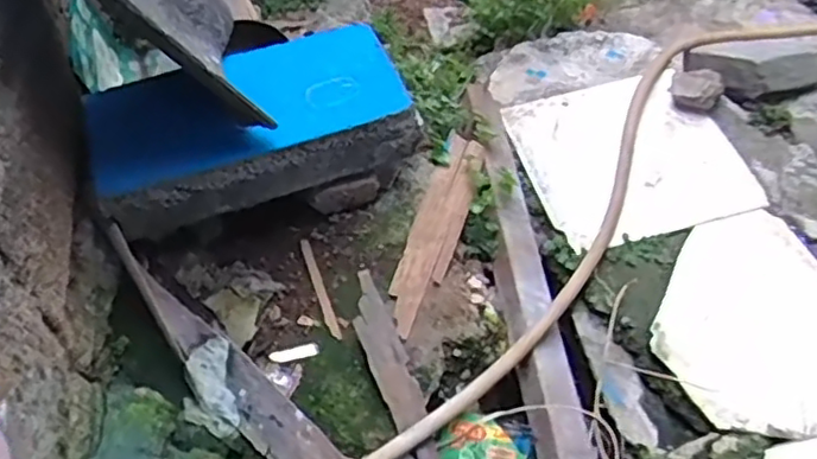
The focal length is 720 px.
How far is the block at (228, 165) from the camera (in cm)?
94.0
